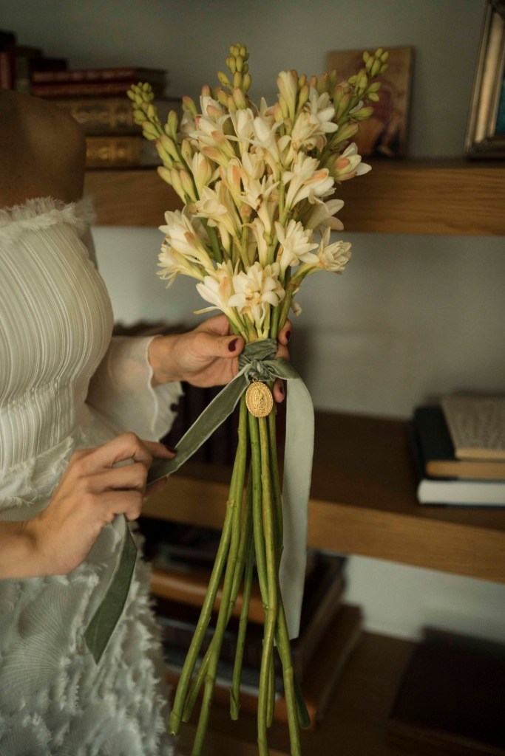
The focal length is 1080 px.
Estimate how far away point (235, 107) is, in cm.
104.3
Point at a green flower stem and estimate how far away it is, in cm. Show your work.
Position in the image: (210, 593)
Edge pixels: (174, 733), (244, 443)
Size in the image = √((244 − 174)² + (733 − 443)²) = 298 px
Real size ≈ 31.4 cm
Depth = focal length × real size ÷ size in the image = 1080 × 31.4 ÷ 298 = 113.8 cm
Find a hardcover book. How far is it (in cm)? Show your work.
Position in the image: (100, 74)
Edge pixels: (32, 77), (165, 73)
Size in the image = √((165 − 32)² + (77 − 73)²) = 133 px
Real size ≈ 18.3 cm
Depth = focal length × real size ÷ size in the image = 1080 × 18.3 ÷ 133 = 148.6 cm
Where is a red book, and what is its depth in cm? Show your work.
Position in the image: (89, 89)
Edge pixels: (32, 91), (162, 86)
Size in the image = √((162 − 32)² + (91 − 86)²) = 130 px
Real size ≈ 18.0 cm
Depth = focal length × real size ÷ size in the image = 1080 × 18.0 ÷ 130 = 149.5 cm
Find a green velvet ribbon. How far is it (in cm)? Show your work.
Position in the image: (291, 489)
Edge pixels: (98, 661), (301, 379)
Size in the image = √((301 − 98)² + (661 − 379)²) = 347 px
Real size ≈ 37.1 cm
Depth = focal length × real size ÷ size in the image = 1080 × 37.1 ÷ 347 = 115.5 cm
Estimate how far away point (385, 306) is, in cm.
170.6
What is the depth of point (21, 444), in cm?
116.8
